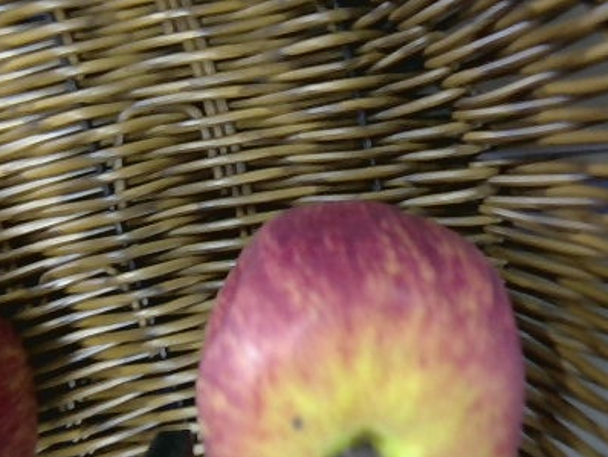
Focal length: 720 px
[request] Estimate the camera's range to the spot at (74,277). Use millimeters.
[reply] It's roughly 202 mm from the lens.
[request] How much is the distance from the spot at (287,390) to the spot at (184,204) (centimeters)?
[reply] Close to 7.8 cm.
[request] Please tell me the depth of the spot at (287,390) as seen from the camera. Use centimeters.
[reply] The spot at (287,390) sits about 13.5 cm away.
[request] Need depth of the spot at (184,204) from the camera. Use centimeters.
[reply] About 19.7 cm from the camera.
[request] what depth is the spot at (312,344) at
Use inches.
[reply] 5.3 in from the camera.
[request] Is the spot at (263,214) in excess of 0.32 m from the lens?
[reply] No
